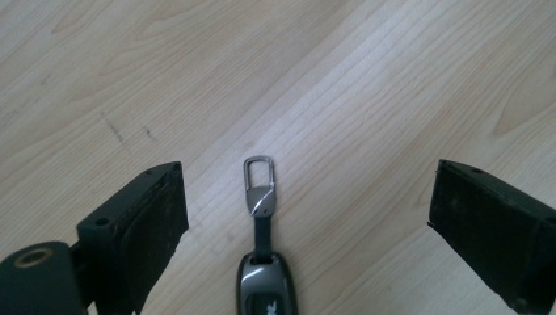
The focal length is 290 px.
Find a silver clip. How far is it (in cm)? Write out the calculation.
Location: (261, 193)
Opposite edges: (257, 156), (262, 216)
Apparent span = √((262 - 257)² + (216 - 156)²) = 60 px
Real span ≈ 4.3 cm
Depth = focal length × real span / apparent span = 290 × 4.3 / 60 = 20.8 cm
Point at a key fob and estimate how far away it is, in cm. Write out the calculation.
Location: (265, 294)
Opposite edges: (238, 283), (293, 283)
Apparent span = 293 - 238 = 55 px
Real span ≈ 3.6 cm
Depth = focal length × real span / apparent span = 290 × 3.6 / 55 = 19.0 cm
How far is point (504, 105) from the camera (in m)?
0.193
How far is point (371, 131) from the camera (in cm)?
20.0
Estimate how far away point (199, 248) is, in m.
0.208
